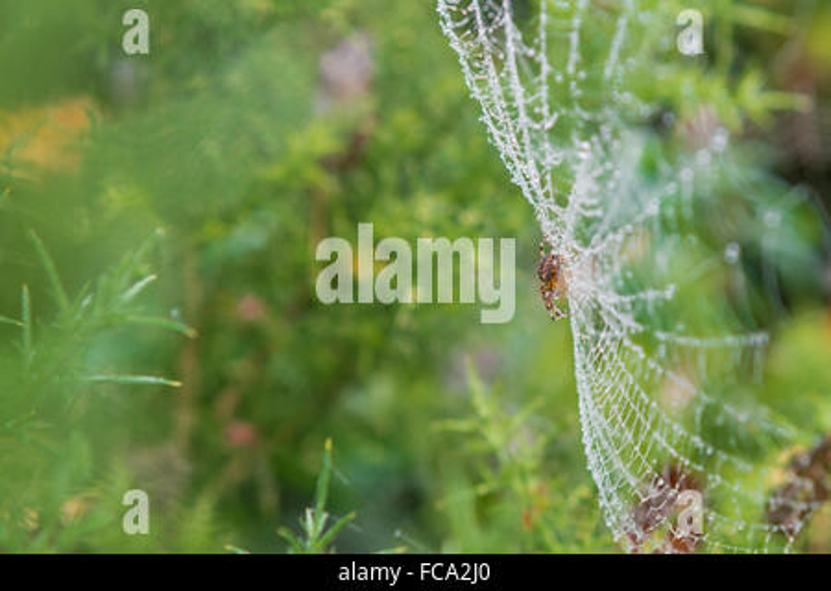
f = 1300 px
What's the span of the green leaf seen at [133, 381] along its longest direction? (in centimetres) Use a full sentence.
A ruler laid along the green leaf seen at [133, 381] would read about 1.8 centimetres.
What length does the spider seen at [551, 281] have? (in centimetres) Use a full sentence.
In the real world, the longest dimension of the spider seen at [551, 281] is about 2.0 centimetres.
